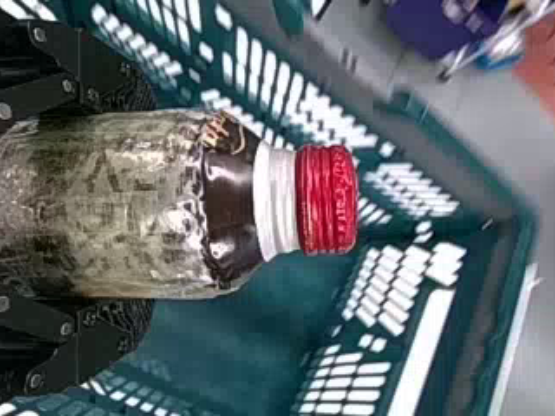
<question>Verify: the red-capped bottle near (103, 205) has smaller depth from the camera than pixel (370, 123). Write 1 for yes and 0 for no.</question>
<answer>1</answer>
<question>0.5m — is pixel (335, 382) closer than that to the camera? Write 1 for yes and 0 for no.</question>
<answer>1</answer>
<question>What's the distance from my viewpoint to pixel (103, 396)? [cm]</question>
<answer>Depth: 38.7cm.</answer>
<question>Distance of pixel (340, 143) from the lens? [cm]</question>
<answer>Depth: 34.6cm.</answer>
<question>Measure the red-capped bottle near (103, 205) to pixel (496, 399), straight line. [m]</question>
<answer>Looks like 0.298m.</answer>
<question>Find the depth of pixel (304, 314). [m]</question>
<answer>Somewhere near 0.484m.</answer>
